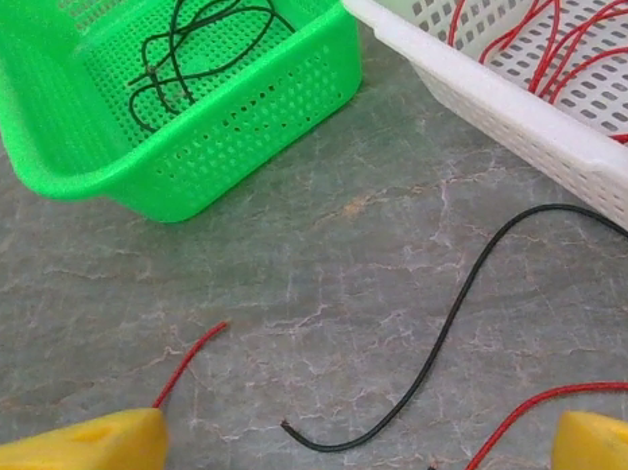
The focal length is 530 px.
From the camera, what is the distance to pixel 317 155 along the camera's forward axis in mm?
388

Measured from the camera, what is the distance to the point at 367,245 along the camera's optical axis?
1.098 ft

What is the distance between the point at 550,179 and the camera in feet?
1.024

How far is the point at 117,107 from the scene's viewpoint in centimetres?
49.7

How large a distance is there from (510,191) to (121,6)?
0.465 metres

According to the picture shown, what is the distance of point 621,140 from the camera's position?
0.293 metres

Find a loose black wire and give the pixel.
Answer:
(457, 309)

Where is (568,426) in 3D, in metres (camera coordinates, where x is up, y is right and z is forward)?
(-0.032, 0.043, 0.084)

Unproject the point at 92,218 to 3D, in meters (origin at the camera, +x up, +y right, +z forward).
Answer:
(0.013, -0.177, 0.439)

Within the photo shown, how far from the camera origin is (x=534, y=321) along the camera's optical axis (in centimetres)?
27.3

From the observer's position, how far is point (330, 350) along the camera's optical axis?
0.307 metres

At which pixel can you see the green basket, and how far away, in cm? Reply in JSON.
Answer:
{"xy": [260, 135], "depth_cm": 36.3}

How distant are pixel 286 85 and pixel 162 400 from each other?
8.31 inches

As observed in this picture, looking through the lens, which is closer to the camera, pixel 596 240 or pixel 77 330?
pixel 596 240

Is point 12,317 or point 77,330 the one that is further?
point 12,317

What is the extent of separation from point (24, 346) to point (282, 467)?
223 mm

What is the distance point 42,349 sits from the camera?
0.385 m

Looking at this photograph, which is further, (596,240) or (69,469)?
(596,240)

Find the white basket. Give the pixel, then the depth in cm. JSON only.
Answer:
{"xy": [516, 121], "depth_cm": 21.8}

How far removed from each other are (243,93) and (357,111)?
11.6 centimetres
